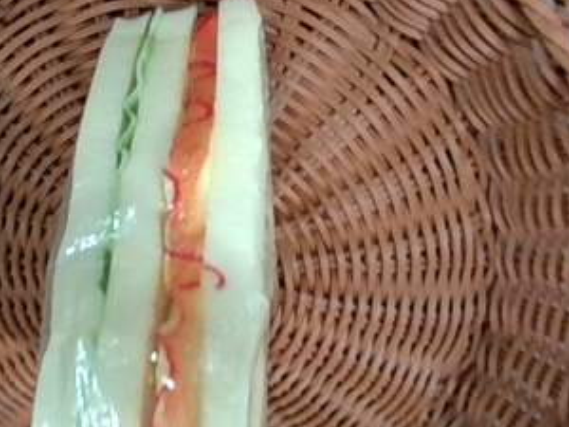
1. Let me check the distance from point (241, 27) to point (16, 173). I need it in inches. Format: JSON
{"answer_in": 3.8}
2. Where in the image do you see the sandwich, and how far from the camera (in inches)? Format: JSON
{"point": [154, 325], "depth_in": 6.6}
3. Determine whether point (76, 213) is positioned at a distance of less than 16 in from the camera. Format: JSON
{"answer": true}
